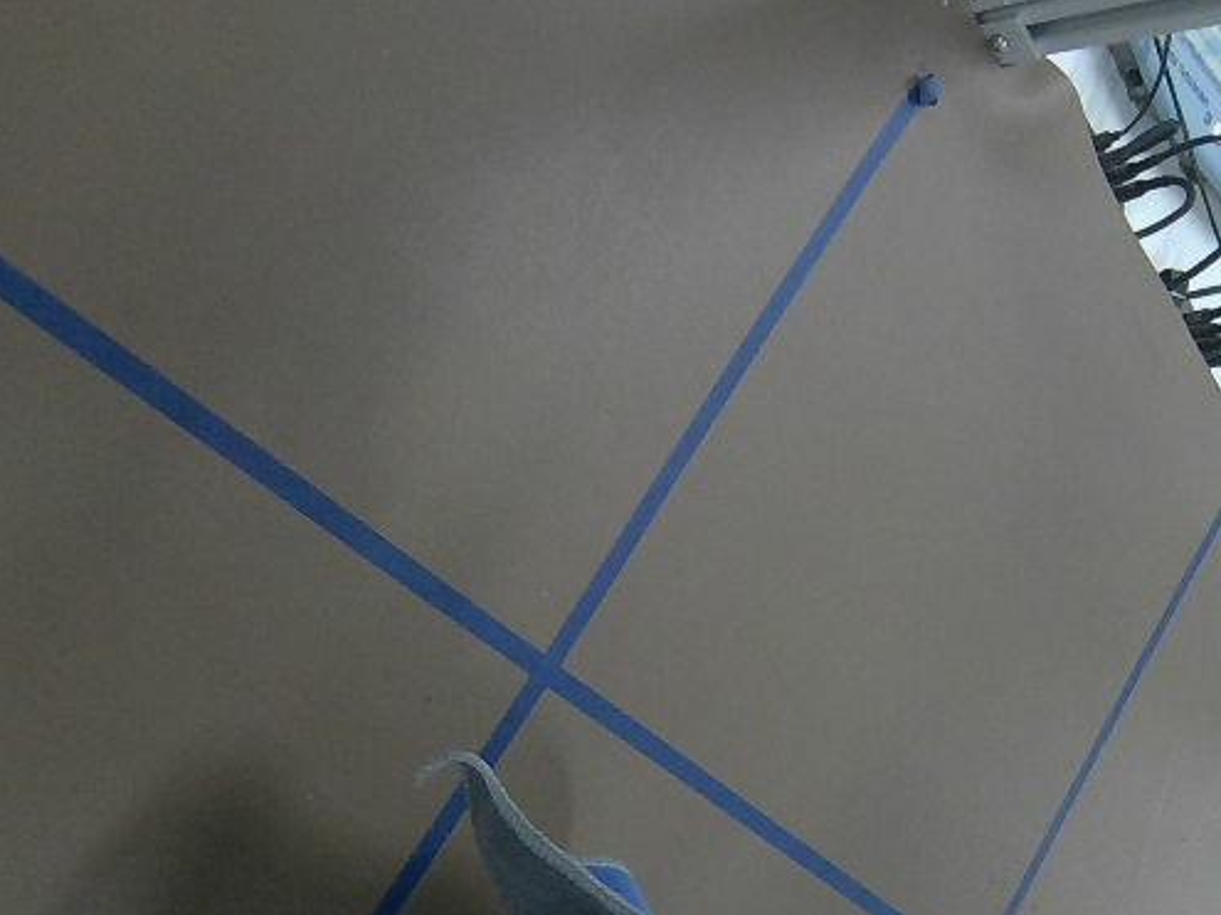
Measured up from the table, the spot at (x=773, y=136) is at 0.0 centimetres.
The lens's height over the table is 38.9 centimetres.
